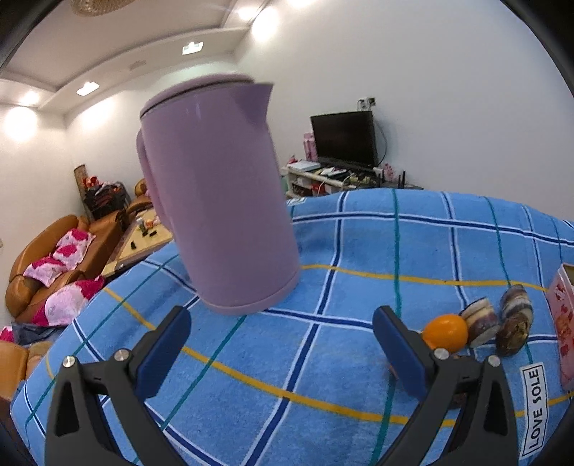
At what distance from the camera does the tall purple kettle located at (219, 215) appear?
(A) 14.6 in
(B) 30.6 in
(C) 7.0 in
(C) 7.0 in

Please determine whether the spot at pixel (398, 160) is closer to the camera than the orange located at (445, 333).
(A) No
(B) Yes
(A) No

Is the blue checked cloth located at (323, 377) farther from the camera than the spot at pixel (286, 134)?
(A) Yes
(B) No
(B) No

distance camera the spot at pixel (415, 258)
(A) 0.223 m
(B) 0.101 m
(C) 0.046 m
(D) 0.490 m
(A) 0.223 m

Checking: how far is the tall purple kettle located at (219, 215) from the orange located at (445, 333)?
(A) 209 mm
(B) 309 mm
(A) 209 mm

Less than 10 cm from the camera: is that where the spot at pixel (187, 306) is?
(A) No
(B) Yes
(A) No

